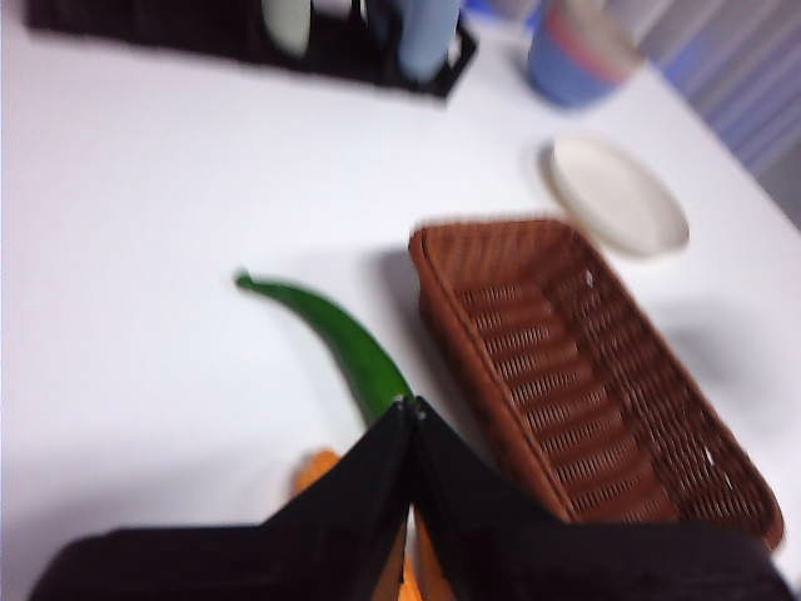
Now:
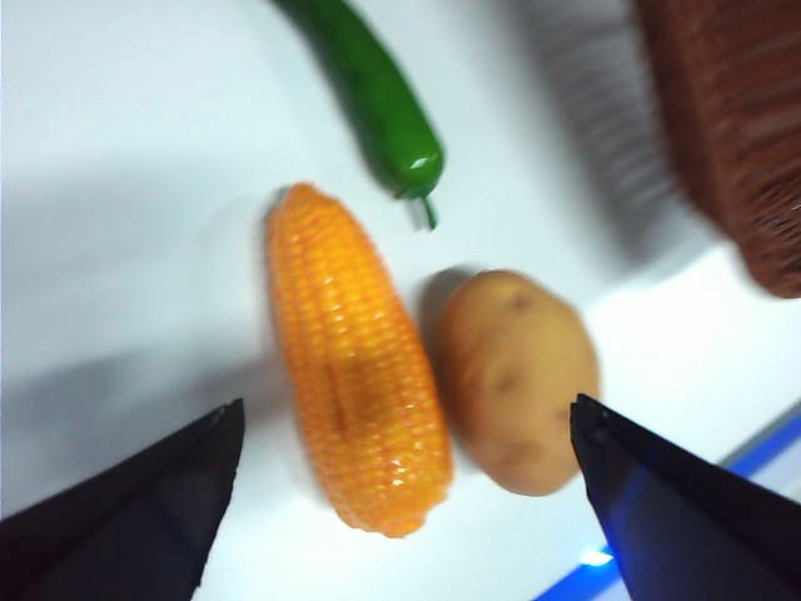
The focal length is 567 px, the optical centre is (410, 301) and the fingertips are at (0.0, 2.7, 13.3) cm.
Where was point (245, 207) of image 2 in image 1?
[278, 468]
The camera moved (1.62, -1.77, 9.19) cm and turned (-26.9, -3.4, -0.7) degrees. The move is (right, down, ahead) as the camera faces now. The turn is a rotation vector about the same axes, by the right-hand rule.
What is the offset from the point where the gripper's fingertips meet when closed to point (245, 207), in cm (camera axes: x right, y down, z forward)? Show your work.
Same point in image 1: (278, 468)
Lens distortion: small
Without the rotation = (278, 468) rotated by (26.9, 3.4, 0.7) degrees = (316, 194)
Shift in x = 316 - 245 = 71 px
Pixels from centre = 316 - 410 = -94 px
Depth = (focal length * move right - pixels from centre * move ahead) / shift = (567 * 1.62 - (-94) * 9.19) / 71 = (918.54 - (-863.86)) / 71 = 1782.4 / 71 = 25.1 cm
Right of the camera = (x - centre x) * depth / focal length = (245 - 410) * 25.1 / 567 = -7.3 cm
Down from the camera = (y - centre y) * depth / focal length = (207 - 301) * 25.1 / 567 = -4.2 cm
Offset = (right, down, depth) - fingertips = (-7.3, -4.2, 25.1) - (0.0, 2.7, 13.3) = (-7.3, -6.9, 11.8) cm
Would closing now pinch that exact spot? no
